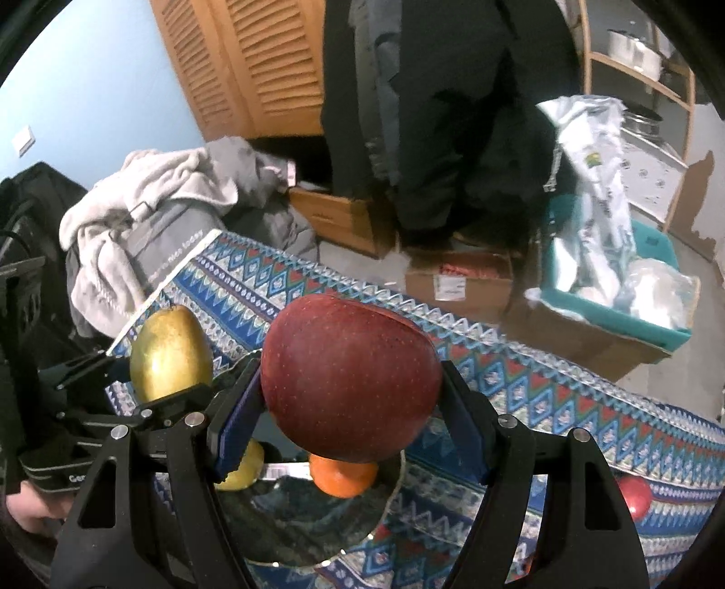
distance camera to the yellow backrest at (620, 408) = Not in this picture
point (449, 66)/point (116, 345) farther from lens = Point (116, 345)
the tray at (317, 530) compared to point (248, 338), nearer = The tray at (317, 530)
